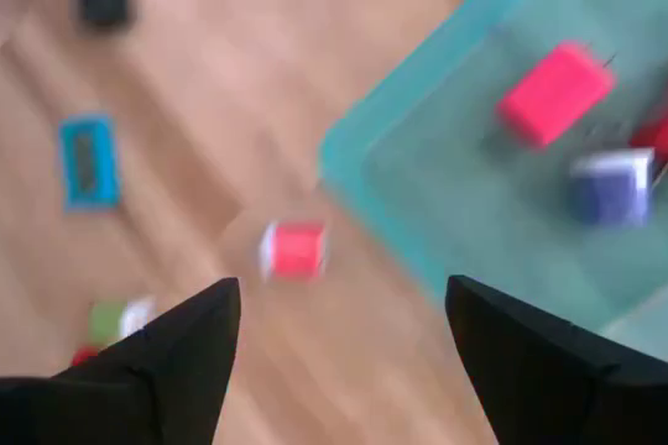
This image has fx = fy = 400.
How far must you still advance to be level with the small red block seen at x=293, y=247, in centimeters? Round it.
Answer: Close to 12 cm.
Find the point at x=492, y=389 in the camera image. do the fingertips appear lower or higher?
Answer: The fingertips are higher in the camera image.
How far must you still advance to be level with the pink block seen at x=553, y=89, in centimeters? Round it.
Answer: Close to 11 cm.
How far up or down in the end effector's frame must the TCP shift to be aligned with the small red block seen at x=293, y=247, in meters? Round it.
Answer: It's 0.04 m down.
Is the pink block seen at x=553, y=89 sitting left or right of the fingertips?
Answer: It's right for the pink block seen at x=553, y=89.
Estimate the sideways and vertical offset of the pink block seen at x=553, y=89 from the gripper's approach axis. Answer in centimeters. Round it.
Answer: Move the gripper 10 cm to the right and 5 cm up.
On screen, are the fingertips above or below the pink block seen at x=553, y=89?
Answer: In the photo, the fingertips are below the pink block seen at x=553, y=89.
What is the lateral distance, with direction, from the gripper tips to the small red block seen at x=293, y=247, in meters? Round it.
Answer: Maybe 0.02 m to the left.
